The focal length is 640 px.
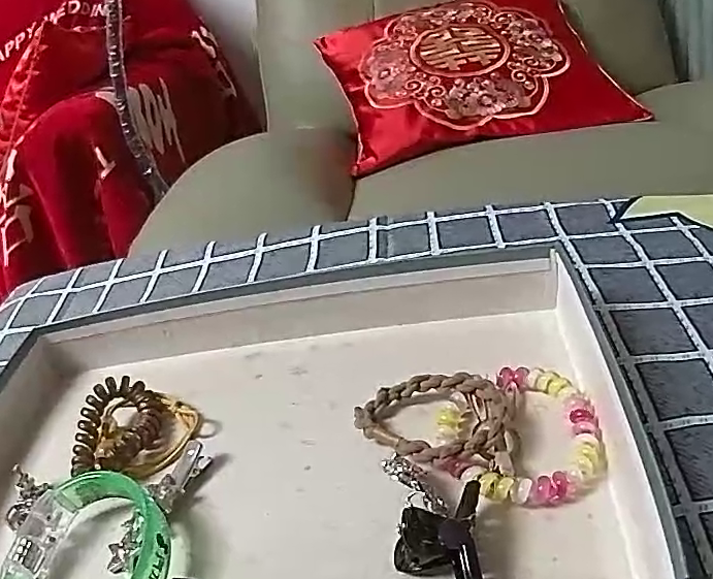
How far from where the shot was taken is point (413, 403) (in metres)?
0.258

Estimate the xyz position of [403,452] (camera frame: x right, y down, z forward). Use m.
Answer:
(0.017, 0.059, 0.224)

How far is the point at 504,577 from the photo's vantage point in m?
0.180

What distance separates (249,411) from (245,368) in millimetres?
34

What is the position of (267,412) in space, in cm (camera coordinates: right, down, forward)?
(-3.9, 5.3, 27.4)

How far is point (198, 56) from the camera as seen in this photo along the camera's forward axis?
4.490 ft

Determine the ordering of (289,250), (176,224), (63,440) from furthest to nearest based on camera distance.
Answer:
(176,224), (289,250), (63,440)

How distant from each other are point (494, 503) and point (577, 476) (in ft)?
0.099

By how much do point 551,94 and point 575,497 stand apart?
0.739 m

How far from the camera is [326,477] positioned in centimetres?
23.2

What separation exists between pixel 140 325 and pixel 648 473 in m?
0.259

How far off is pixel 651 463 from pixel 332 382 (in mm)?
152

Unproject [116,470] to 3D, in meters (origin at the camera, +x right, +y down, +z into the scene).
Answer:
(-0.104, 0.072, 0.249)

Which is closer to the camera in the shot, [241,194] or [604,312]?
[604,312]

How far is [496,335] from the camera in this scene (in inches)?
11.50

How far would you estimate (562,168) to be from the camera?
68.9 cm

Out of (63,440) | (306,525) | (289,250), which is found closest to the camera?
(306,525)

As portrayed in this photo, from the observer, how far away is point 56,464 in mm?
274

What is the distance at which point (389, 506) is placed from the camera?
21.4 cm

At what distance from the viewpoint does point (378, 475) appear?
0.227 metres

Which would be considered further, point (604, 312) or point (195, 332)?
point (195, 332)

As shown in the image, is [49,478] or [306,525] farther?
[49,478]

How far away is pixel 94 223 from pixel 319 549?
0.778 m
